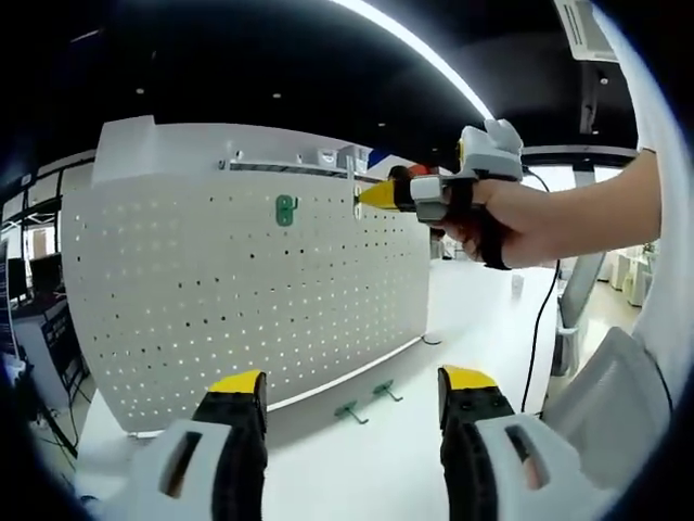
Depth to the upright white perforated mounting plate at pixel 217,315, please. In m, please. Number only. 0.262
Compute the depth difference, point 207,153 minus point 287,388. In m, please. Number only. 1.773
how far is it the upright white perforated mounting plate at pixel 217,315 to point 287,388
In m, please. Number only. 0.173
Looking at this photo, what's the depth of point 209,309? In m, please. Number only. 0.255
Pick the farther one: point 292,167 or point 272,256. point 292,167
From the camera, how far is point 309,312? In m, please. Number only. 0.352
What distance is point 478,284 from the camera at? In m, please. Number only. 1.072
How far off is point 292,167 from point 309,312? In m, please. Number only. 2.419
